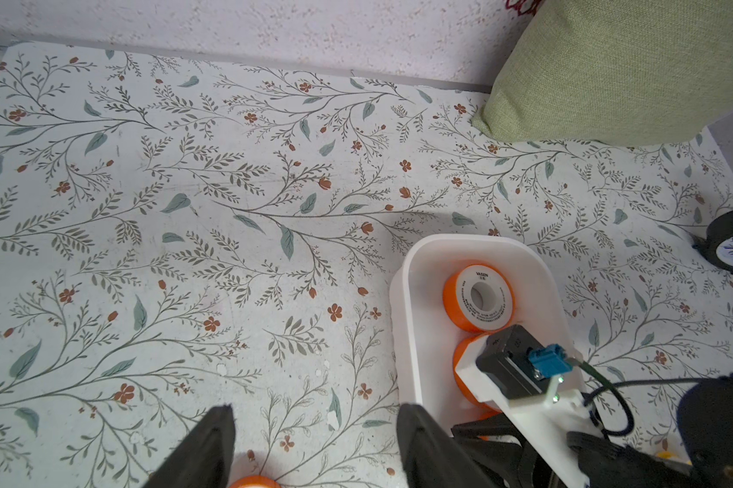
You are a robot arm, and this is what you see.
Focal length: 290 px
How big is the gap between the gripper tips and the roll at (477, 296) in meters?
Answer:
~0.285 meters.
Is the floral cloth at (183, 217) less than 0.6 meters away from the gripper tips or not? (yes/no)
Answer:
Yes.
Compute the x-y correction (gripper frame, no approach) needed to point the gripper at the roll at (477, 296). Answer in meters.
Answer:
0.171 meters right / 0.094 meters down.
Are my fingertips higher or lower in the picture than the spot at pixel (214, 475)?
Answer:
Higher.
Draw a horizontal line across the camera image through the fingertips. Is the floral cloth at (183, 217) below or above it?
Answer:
Above.
